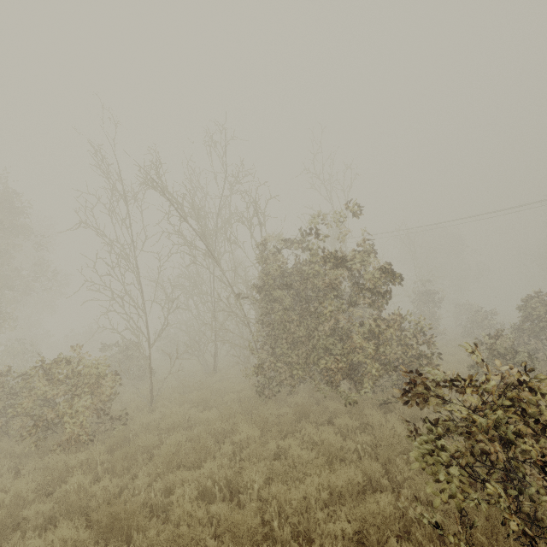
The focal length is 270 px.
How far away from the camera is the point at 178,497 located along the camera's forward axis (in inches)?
195

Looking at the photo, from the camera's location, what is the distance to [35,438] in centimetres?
773

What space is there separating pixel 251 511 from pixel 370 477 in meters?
2.35

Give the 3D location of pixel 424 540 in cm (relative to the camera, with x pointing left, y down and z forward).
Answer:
(-205, 363, 371)

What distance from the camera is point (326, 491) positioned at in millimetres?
4672

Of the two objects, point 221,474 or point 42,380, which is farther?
point 42,380

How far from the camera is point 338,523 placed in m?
3.92

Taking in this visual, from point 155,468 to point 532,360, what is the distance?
12.1 metres

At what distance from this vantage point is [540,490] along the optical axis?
10.5 feet

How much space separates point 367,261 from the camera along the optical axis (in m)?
8.05

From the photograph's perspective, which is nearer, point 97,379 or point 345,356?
point 345,356

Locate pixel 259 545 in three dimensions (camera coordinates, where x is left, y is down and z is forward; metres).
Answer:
(0.22, 4.16, 4.18)

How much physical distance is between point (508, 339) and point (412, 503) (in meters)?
9.20

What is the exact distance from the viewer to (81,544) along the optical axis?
4137mm

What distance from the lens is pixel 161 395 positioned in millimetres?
11328

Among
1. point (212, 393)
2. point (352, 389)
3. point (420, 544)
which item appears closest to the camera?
point (420, 544)

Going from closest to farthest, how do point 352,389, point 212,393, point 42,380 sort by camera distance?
1. point 42,380
2. point 352,389
3. point 212,393

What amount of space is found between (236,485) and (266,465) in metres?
0.79

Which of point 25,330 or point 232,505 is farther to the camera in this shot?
point 25,330

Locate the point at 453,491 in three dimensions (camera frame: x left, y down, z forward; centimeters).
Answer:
(-199, 241, 303)

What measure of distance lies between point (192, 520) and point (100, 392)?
6181 millimetres

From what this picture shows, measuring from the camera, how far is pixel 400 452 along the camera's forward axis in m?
6.24

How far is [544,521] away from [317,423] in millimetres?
5831
